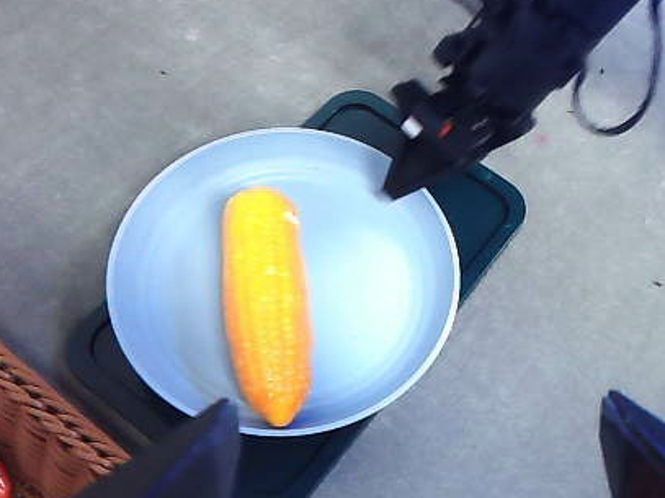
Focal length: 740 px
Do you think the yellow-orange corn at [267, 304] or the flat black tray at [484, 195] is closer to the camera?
The yellow-orange corn
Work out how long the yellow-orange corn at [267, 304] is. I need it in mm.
145 millimetres
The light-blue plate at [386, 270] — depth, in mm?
472 millimetres
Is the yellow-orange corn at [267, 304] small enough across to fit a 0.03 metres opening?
No
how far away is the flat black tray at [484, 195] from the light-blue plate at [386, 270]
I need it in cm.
9 centimetres
